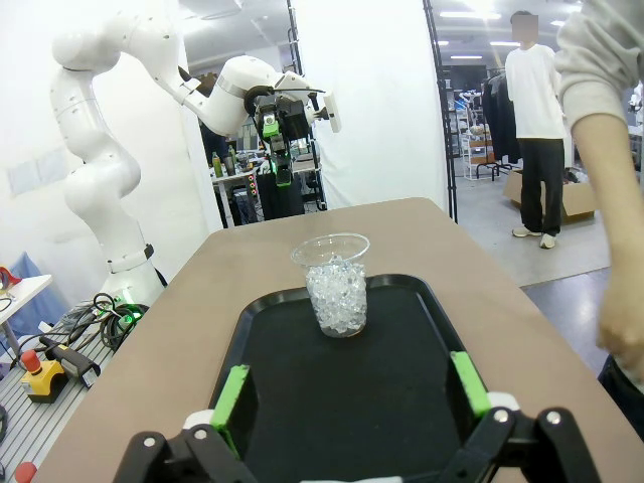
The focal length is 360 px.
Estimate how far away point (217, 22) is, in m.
4.053
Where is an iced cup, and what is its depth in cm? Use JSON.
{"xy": [340, 282], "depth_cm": 39.4}
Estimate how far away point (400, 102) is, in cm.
233.9
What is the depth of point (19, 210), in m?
1.863
